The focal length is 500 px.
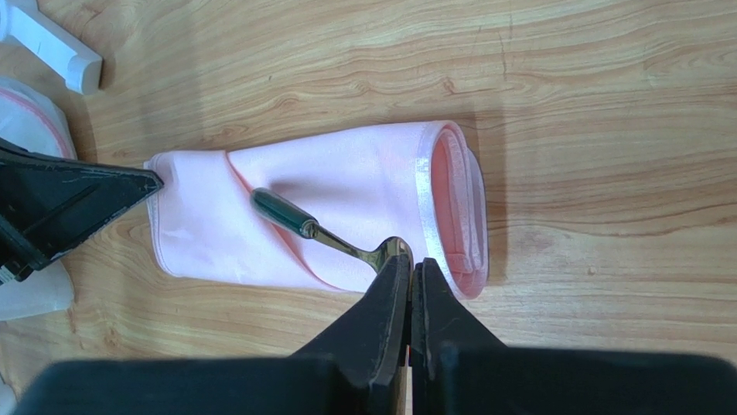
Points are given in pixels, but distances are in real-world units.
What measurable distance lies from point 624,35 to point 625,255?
86mm

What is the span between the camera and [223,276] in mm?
328

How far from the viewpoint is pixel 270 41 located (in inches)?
12.28

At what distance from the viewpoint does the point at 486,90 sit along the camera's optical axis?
223mm

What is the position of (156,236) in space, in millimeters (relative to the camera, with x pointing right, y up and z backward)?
(-147, -20, -361)

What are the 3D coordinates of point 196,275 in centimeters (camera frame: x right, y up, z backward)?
(-11.5, -4.6, -34.7)

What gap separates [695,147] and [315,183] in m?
0.175

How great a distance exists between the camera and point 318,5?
284 millimetres

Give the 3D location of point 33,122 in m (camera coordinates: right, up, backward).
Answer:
(-0.291, 0.074, -0.457)

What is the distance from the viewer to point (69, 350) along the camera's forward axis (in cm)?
56.0

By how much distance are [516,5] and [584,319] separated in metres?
0.138

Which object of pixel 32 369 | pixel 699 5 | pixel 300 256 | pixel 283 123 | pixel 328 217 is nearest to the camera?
pixel 699 5

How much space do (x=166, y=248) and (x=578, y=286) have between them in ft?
0.898

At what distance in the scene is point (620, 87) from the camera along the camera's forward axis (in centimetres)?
18.7

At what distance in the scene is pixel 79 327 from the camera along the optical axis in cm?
53.8

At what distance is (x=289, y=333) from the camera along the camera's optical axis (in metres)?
0.327

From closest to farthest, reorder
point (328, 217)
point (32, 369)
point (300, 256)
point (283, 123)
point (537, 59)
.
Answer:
point (537, 59) < point (328, 217) < point (300, 256) < point (283, 123) < point (32, 369)

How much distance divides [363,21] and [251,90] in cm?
9.8

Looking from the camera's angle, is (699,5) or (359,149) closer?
(699,5)

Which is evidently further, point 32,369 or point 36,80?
point 32,369

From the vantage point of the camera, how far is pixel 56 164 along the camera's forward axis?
32.3cm

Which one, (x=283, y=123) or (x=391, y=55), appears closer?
(x=391, y=55)

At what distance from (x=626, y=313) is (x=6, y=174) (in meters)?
0.346
